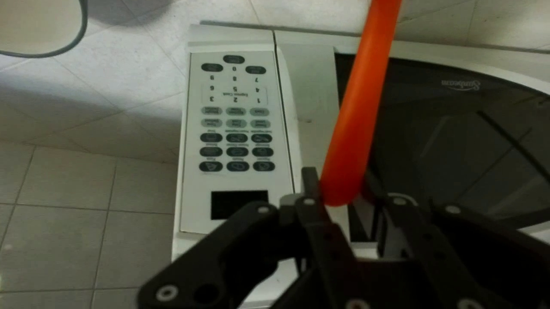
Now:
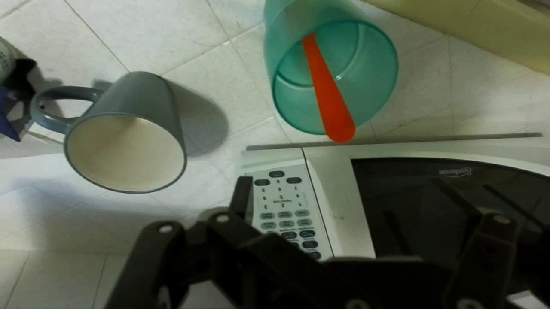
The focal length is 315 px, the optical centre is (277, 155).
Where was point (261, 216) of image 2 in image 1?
[203, 110]
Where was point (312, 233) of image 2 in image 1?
[267, 138]
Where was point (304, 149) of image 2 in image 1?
[276, 32]
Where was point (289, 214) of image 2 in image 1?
[242, 112]
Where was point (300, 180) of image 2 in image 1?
[263, 70]
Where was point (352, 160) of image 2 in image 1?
[336, 55]
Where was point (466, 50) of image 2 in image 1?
out of view
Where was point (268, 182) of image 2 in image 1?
[220, 68]
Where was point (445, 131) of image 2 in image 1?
[458, 34]
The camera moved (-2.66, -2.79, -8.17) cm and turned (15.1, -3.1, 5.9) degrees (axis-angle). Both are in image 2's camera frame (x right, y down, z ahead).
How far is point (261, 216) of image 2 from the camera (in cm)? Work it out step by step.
In image 1: (203, 110)
Lens distortion: small
Corrected for the turn = (203, 110) rotated by (-15.1, 3.1, -5.9) degrees = (221, 200)
Parallax in x = 221 − 261 = -40 px
Pixels from centre = 221 − 277 = -56 px
Depth = (focal length × move right − pixels from centre × move ahead) / parallax = (315 × (-2.66) − (-56) × (-8.17)) / (-40) = (-837.9 − 457.52) / (-40) = -1295.42 / (-40) = 32.4 cm
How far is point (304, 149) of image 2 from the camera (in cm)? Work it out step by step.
In image 1: (276, 32)
Lens distortion: small
Corrected for the turn = (276, 32) rotated by (-15.1, 3.1, -5.9) degrees = (285, 120)
Parallax in y = 120 − 149 = -29 px
Pixels from centre = 120 − 155 = -35 px
Depth = (focal length × move down − pixels from centre × move ahead) / parallax = (315 × (-2.79) − (-35) × (-8.17)) / (-29) = (-878.85 − 285.95) / (-29) = -1164.8 / (-29) = 40.2 cm
